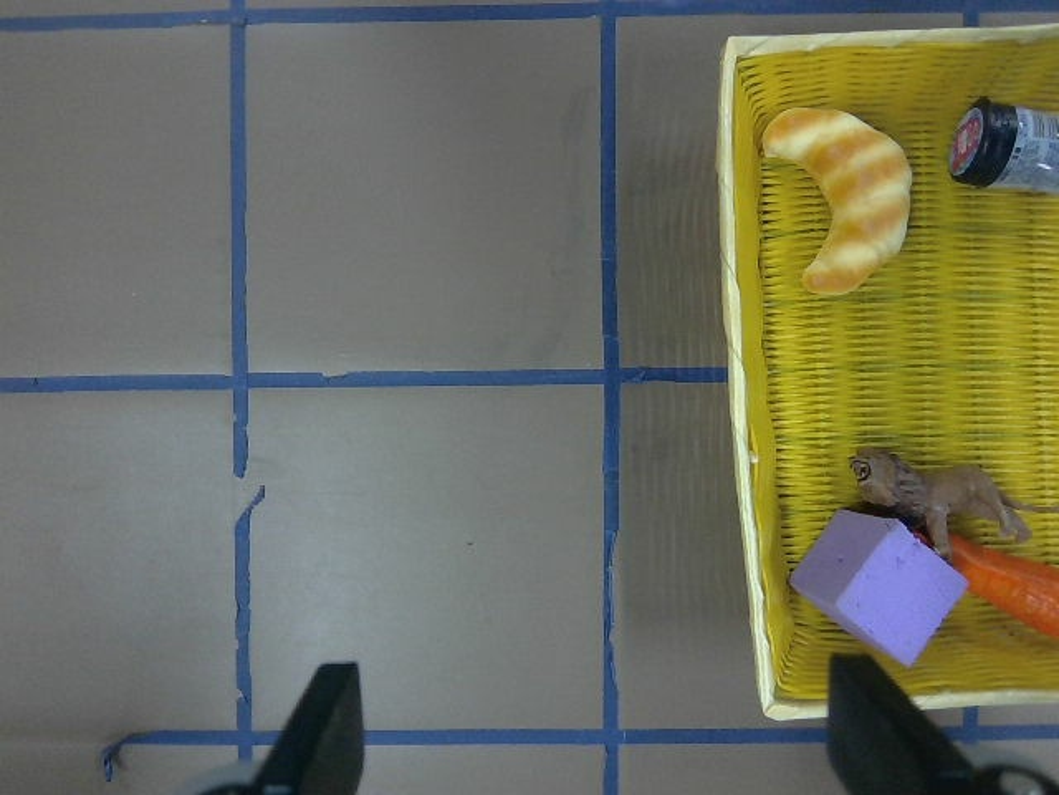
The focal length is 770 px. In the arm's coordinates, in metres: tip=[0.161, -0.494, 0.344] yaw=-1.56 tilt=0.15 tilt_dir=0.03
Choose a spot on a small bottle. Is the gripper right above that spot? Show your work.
Small bottle: at (1005, 144)
Spot straight below the gripper: (559, 511)
Gap right in the image ≈ 0.259 m
Gap up in the image ≈ 0.210 m
Image right, in the arm's axes = (cos(yaw), sin(yaw)) = (cos(-1.56), sin(-1.56)) = (0.011, -1.000)
Image up, in the arm's axes = (-sin(yaw), cos(yaw)) = (1.000, 0.011)
Move = gap right × image right + gap up × image up = 0.259 × (0.011, -1.000) + 0.210 × (1.000, 0.011) = (0.213, -0.257) m
New position = tip + move = (0.161, -0.494) + (0.213, -0.257) = (0.374, -0.751) m
Length of the move = √(0.213² + (-0.257)²) = 0.334 m
Lined up (within 0.02 m)? 0.334 ≥ 0.02, so no
